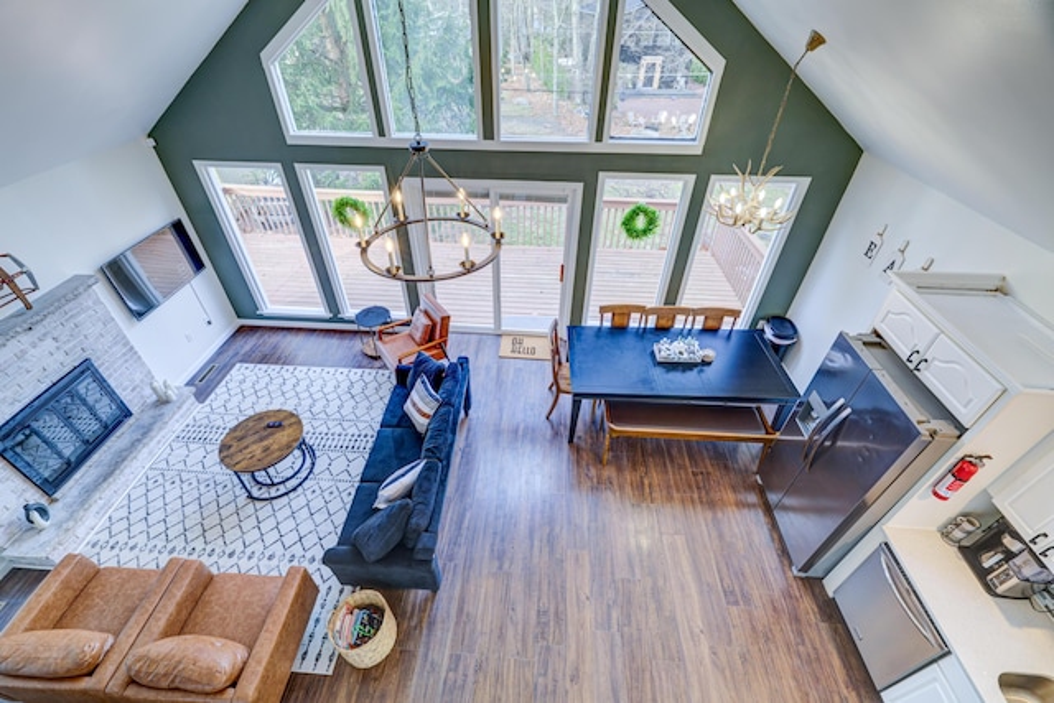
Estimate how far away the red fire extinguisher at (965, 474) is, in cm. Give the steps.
Edge pixels: (935, 498), (979, 454)
True size ≈ 36.3 cm
Size in pixels = √((979 − 935)² + (498 − 454)²) = 62 px
Focal length ≈ 450 px
Distance = focal length × true size / size in pixels = 450 × 36.3 / 62 = 263.5 cm
